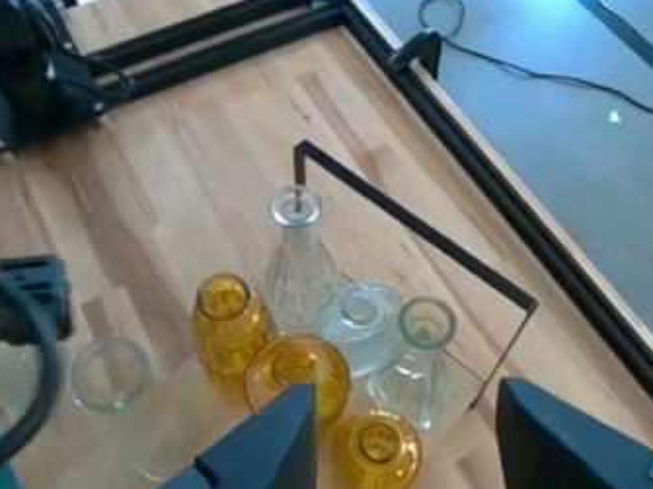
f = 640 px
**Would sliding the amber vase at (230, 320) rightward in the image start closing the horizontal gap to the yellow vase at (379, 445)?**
yes

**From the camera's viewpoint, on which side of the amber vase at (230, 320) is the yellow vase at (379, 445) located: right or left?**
right

